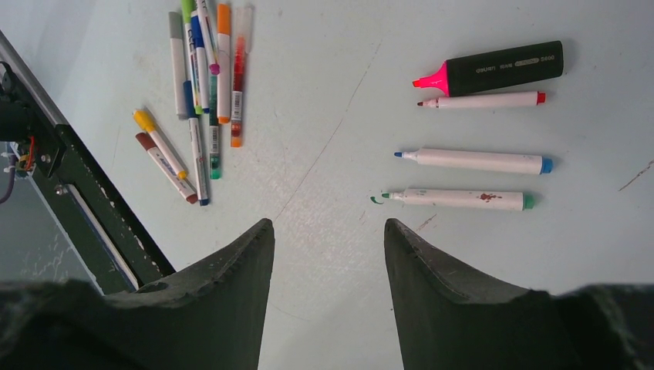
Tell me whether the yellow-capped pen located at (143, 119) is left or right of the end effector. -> left
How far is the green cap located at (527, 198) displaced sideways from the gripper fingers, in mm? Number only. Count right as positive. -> 144
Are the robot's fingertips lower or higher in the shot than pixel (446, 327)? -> Higher
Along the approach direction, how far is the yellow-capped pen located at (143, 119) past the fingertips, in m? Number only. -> 0.239
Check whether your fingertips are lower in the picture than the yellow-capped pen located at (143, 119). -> Yes
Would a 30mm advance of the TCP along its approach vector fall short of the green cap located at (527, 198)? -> Yes
